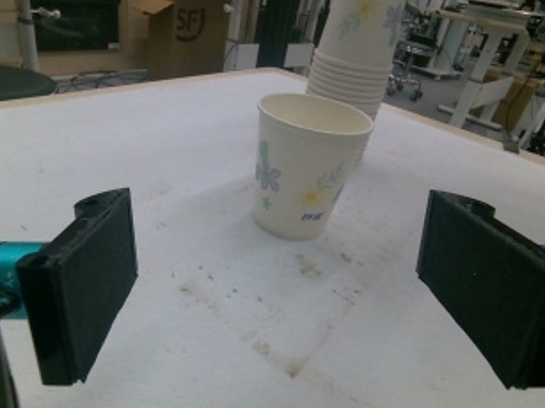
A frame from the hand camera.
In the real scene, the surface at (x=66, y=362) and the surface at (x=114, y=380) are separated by 3.9in, point to point.
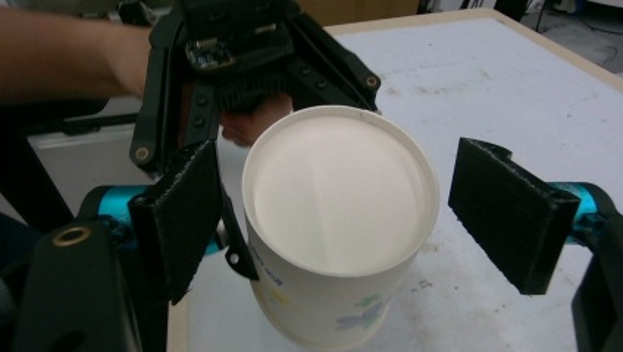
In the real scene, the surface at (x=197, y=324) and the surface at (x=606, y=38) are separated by 107.0in, point to point.
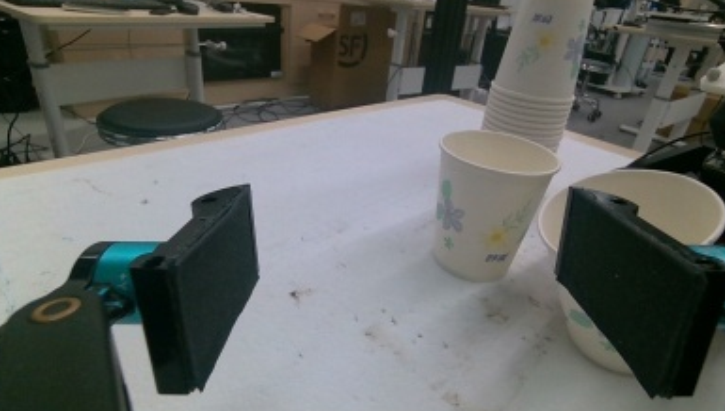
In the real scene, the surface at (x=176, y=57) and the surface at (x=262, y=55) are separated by 40.2in, point to point.
